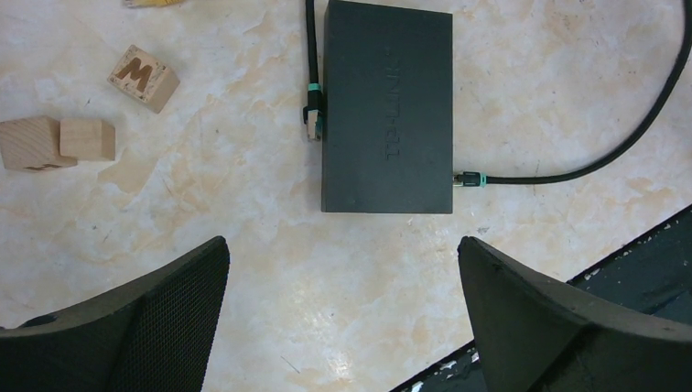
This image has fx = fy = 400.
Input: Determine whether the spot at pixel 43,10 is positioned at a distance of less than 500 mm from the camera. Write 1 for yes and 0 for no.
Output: 1
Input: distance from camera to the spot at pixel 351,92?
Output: Roughly 293 mm.
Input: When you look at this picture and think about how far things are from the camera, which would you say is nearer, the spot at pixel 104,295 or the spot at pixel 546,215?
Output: The spot at pixel 104,295 is the nearer one.
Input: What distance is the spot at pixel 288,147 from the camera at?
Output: About 308 mm from the camera.
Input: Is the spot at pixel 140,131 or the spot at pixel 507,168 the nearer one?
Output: I'd say the spot at pixel 140,131.
